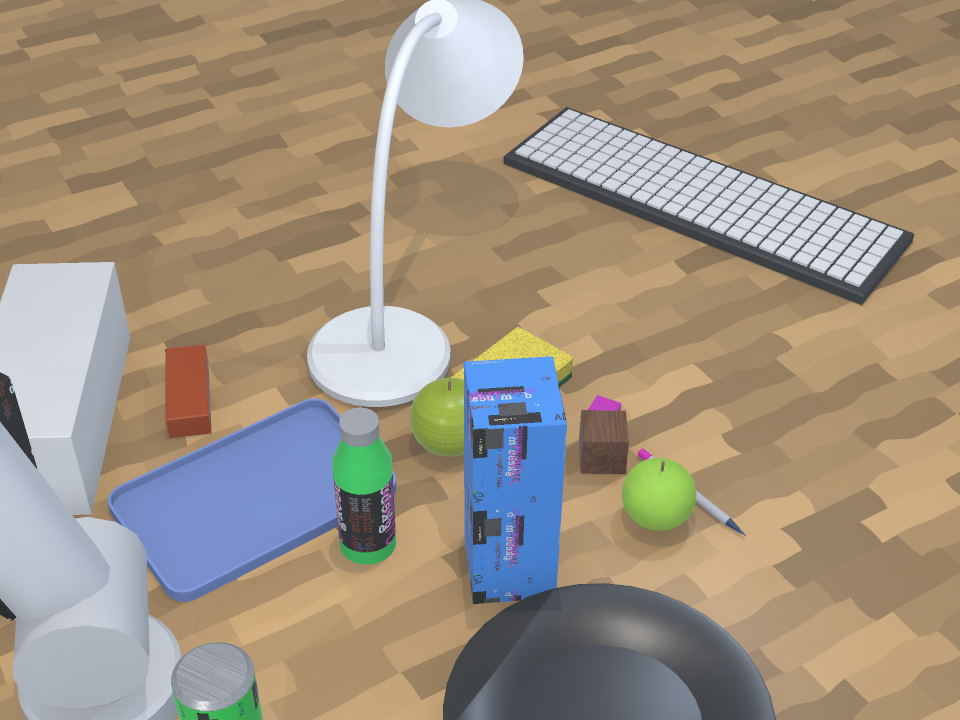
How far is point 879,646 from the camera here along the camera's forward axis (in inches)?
42.17

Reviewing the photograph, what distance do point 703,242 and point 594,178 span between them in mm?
147

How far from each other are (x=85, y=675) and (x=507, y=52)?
0.712 meters

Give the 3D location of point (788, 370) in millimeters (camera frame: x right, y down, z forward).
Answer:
(291, 10, 1311)

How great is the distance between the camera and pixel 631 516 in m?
1.144

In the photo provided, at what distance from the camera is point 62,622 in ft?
2.973

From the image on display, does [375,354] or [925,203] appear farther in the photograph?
[925,203]

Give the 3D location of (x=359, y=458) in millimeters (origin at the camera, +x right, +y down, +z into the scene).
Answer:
(-92, 75, 1059)

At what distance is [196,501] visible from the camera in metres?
1.177

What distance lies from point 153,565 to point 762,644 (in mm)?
485

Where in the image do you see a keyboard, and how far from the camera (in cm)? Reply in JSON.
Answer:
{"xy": [714, 203], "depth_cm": 148.6}

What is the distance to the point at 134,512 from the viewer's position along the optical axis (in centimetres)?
116.8

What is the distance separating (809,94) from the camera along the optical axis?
66.54 inches

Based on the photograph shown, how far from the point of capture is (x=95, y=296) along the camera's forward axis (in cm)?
124.2

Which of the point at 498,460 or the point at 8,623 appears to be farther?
the point at 8,623

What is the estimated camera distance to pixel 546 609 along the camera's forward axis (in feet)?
3.542

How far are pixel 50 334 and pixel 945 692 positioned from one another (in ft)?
2.583

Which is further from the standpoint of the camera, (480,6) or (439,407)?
(480,6)
